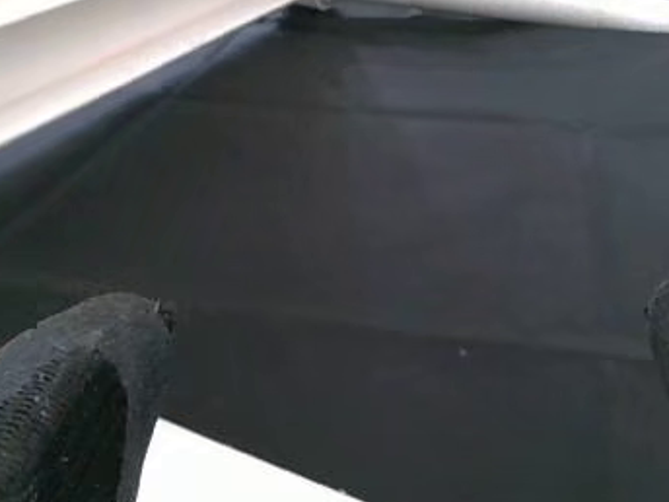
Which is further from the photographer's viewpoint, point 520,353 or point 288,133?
point 288,133

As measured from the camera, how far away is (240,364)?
0.313 metres

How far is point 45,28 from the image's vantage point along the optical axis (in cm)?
47.2

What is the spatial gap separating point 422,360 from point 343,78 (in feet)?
1.049

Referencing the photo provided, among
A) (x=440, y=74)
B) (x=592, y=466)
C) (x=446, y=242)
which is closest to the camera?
(x=592, y=466)

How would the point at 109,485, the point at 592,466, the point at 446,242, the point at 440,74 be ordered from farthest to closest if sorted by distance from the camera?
the point at 440,74, the point at 446,242, the point at 592,466, the point at 109,485

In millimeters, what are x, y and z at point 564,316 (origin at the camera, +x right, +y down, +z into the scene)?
(97, 27, 334)

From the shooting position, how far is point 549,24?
0.672 metres

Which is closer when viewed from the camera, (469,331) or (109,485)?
(109,485)

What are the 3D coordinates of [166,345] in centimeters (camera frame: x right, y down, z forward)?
(-2.1, 1.2, 9.9)

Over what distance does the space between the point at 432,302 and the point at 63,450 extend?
0.280m

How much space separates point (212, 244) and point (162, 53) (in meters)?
0.231

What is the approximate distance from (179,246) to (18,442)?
32.5 cm

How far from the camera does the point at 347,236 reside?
39.4 cm

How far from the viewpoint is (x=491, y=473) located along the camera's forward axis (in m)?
0.262

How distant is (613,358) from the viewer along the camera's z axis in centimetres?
30.9

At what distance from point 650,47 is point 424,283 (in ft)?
1.285

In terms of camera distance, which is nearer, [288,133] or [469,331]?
[469,331]

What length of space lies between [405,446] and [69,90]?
13.30 inches

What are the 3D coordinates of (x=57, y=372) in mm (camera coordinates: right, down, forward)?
(-26, 11, 75)

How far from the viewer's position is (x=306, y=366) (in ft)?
1.018

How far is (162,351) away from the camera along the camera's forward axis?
97 mm

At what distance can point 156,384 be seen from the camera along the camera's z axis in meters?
0.093
